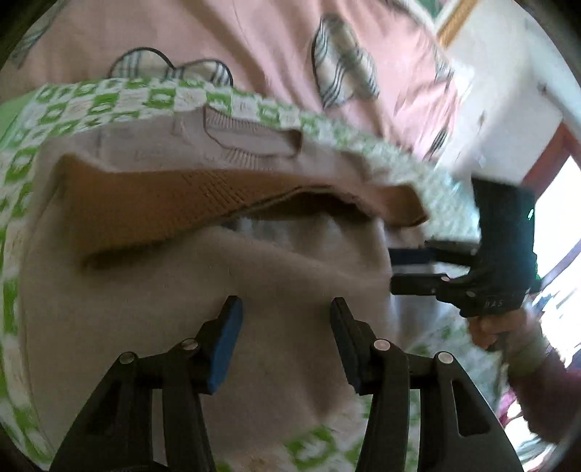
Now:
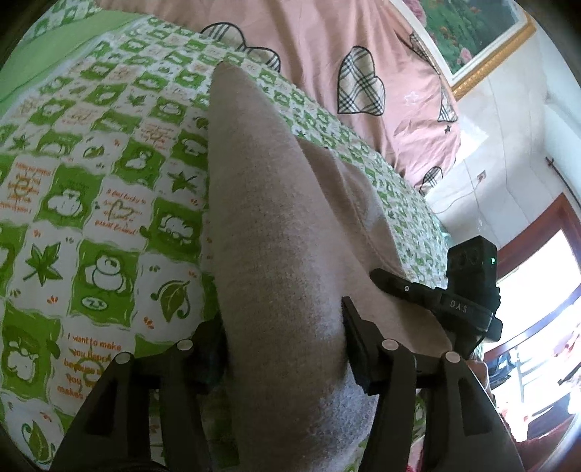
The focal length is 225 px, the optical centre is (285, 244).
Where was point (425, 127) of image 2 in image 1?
[424, 92]
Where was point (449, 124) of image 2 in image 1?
[447, 81]
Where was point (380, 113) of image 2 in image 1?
[376, 92]
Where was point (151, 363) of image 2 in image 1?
on the gripper
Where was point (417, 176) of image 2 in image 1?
[426, 146]
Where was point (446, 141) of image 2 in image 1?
[448, 99]
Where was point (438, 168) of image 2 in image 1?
[445, 130]
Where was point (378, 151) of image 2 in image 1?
[382, 137]
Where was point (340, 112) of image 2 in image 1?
[326, 107]
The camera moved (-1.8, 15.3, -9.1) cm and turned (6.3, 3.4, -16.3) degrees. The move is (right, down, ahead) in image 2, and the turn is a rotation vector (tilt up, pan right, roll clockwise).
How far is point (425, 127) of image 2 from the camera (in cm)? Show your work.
Same point in image 1: (424, 92)
Lens distortion: too large to triangulate
Depth by eye ≈ 61.8 cm
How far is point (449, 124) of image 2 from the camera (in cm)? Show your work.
Same point in image 1: (447, 81)
Lens distortion: too large to triangulate
Depth by eye ≈ 61.8 cm
